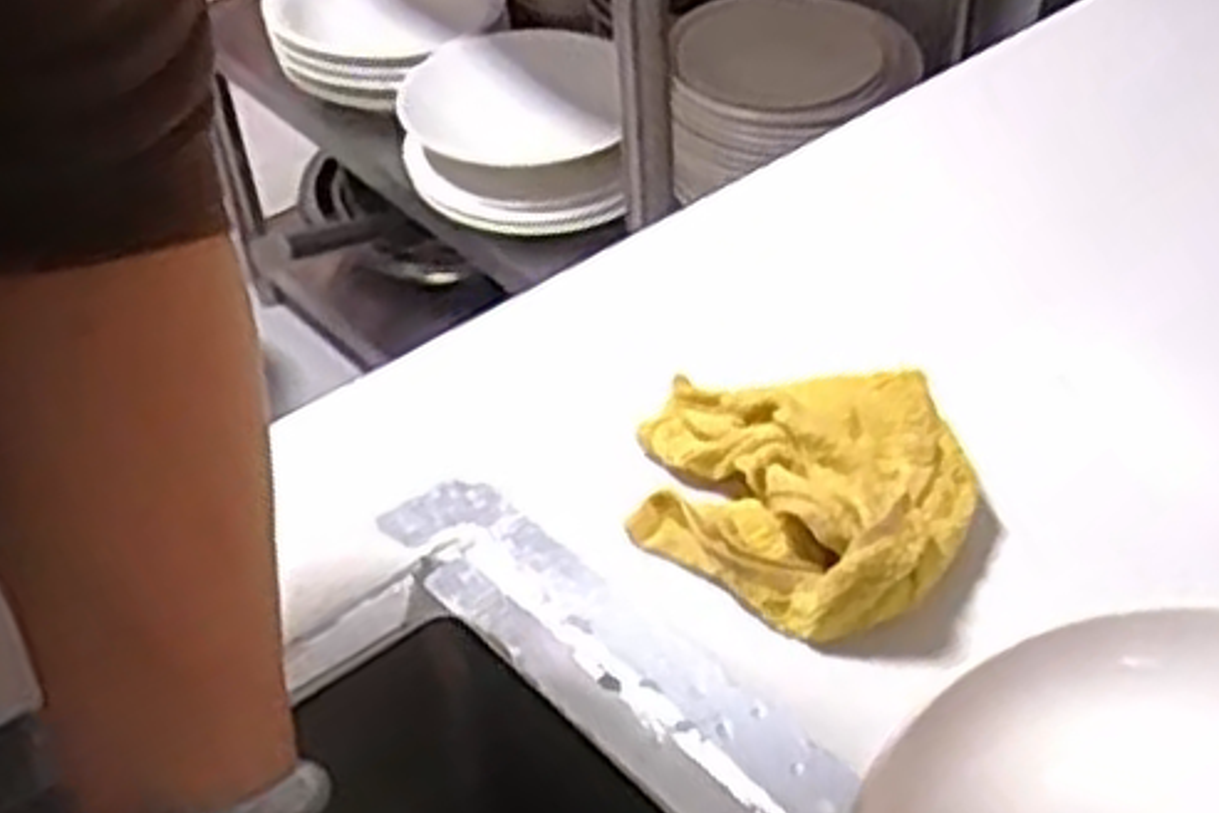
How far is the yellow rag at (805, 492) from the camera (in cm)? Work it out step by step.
Edges: (629, 514), (982, 514)
Physical size ≈ 12.3 cm
Size in pixels = 982 − 629 = 353 px
Focal length ≈ 1520 px
Depth = focal length × physical size / size in pixels = 1520 × 12.3 / 353 = 53.0 cm
